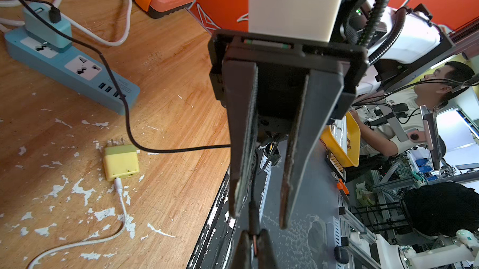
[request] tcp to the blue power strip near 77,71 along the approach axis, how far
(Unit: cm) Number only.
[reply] 23.1
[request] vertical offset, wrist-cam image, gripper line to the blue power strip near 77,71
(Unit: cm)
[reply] up 4.8
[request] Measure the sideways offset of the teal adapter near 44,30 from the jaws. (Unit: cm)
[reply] left 28.6
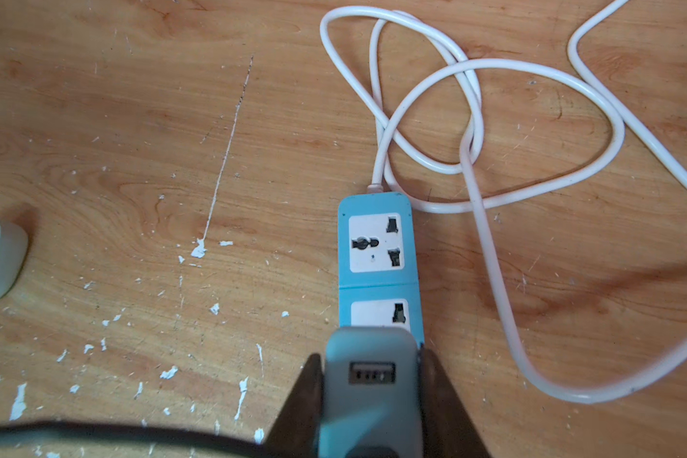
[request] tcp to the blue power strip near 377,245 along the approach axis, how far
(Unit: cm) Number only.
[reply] 10.4
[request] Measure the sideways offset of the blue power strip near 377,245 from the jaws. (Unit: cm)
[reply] right 0.2
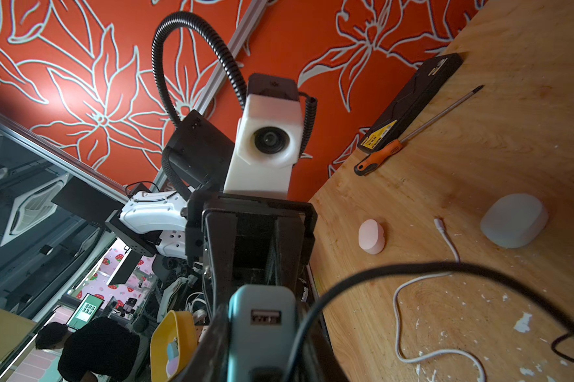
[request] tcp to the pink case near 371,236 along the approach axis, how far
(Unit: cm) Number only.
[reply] 25.7
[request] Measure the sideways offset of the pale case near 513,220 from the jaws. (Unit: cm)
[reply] right 27.6
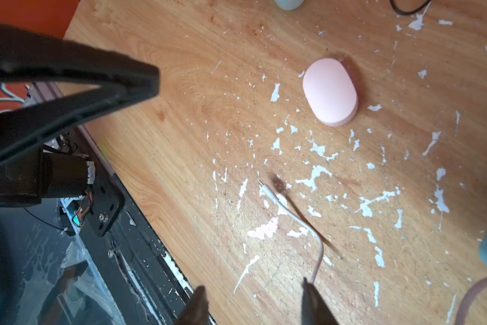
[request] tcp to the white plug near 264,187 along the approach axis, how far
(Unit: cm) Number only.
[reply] 16.7
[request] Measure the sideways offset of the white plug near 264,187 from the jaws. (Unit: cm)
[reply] right 0.8
